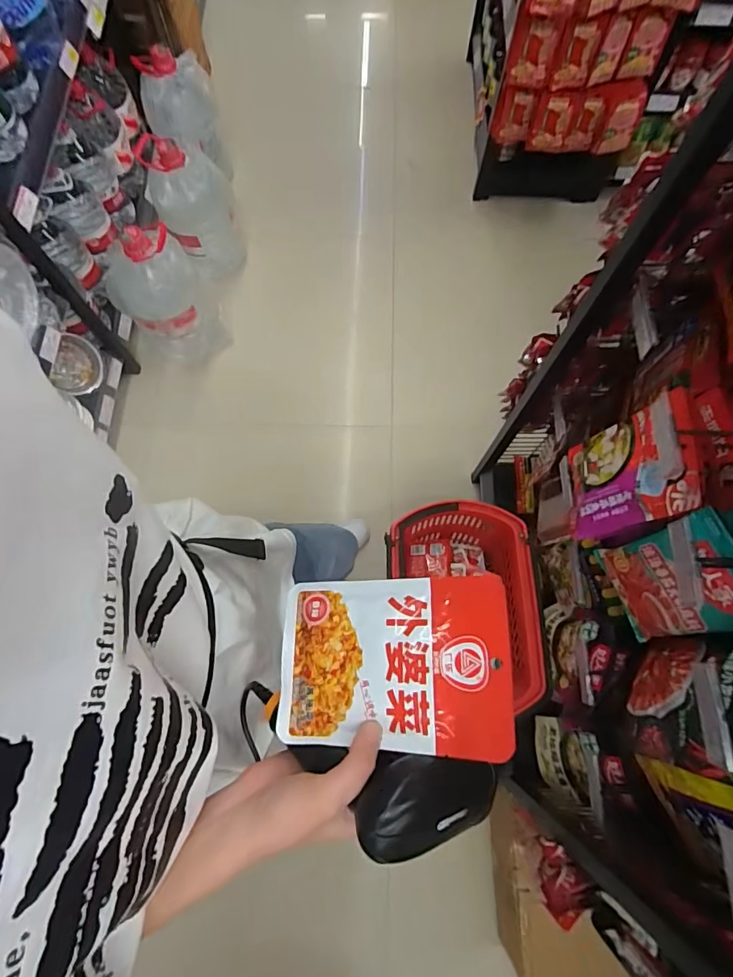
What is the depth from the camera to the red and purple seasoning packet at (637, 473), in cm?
71.9
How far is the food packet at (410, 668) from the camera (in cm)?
33.8
